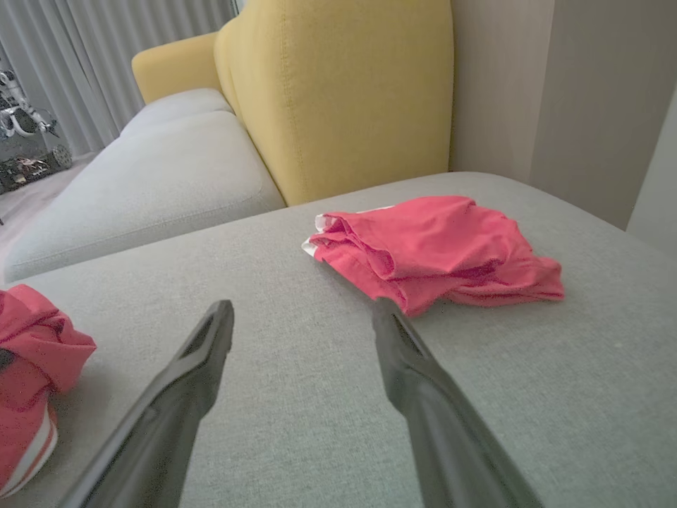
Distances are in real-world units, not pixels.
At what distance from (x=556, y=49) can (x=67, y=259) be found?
2.703 ft

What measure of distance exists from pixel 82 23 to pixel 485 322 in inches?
158.61

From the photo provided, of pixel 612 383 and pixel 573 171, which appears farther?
pixel 573 171

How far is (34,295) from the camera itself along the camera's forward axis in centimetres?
21.5

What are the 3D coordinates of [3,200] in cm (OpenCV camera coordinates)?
(-251.6, -42.3, 232.3)

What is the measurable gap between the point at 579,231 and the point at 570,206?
7.1 centimetres

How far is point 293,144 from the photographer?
607mm

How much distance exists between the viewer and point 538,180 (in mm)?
573

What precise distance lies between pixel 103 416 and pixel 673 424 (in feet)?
1.143

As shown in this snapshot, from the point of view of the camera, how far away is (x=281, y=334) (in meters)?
0.269

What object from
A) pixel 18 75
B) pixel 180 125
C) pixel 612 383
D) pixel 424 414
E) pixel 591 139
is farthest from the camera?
pixel 18 75

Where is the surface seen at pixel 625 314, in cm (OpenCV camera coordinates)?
(20.3, 4.3, 26.1)

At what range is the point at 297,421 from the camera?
0.692 ft

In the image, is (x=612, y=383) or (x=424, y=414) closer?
(x=424, y=414)

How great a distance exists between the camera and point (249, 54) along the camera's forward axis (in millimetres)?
738

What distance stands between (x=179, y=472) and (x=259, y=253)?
32.2 centimetres

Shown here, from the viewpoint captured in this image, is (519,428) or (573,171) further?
(573,171)

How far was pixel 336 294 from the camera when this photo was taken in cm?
30.4

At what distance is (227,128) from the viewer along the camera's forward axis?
3.802 feet

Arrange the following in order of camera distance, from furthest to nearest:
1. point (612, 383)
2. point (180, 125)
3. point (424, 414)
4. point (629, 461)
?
point (180, 125) → point (612, 383) → point (629, 461) → point (424, 414)

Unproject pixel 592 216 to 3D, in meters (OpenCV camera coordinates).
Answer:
(0.264, -0.038, 0.392)

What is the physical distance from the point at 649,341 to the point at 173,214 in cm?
66.0

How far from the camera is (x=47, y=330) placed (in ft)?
0.674
